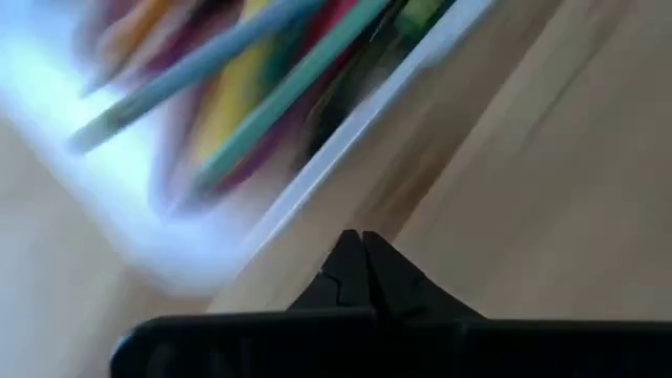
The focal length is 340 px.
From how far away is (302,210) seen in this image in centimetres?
13.7

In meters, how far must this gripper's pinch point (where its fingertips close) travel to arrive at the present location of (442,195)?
0.036

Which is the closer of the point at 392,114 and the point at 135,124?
the point at 392,114

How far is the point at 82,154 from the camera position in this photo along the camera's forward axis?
162 millimetres

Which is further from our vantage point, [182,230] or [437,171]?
[182,230]

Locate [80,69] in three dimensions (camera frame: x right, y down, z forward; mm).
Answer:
(-123, -58, 160)

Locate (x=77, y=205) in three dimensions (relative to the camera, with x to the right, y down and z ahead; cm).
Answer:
(-12.8, 0.7, 16.4)

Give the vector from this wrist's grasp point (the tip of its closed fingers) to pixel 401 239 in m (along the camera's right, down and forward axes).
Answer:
(0.014, -0.001, 0.018)

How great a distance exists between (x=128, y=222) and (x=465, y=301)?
150 millimetres

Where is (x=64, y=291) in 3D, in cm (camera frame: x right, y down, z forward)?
(-13.6, 5.0, 16.7)

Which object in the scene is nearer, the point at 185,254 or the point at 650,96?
the point at 650,96

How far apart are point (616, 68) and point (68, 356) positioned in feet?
0.863

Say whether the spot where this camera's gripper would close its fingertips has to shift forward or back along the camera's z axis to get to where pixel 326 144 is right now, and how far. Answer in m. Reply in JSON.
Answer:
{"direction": "forward", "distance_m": 0.025}

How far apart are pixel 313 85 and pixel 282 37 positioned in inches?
0.85

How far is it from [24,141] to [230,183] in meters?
0.120

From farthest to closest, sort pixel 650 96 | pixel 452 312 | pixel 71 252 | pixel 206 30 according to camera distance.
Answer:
1. pixel 71 252
2. pixel 206 30
3. pixel 650 96
4. pixel 452 312

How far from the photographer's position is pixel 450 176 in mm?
124

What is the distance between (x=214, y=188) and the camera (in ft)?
0.475

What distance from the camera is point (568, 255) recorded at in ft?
0.376

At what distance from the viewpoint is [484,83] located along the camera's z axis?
12.1cm

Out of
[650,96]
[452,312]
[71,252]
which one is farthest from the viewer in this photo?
[71,252]

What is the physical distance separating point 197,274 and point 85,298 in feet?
0.215

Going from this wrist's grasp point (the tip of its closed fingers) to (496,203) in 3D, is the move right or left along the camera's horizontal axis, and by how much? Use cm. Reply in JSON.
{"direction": "right", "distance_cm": 4.6}

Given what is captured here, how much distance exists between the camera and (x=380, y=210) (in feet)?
0.426

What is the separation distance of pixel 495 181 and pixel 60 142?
19.9 cm

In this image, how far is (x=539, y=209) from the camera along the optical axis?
11.7cm

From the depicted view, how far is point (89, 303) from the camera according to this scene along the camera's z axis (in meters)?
0.163
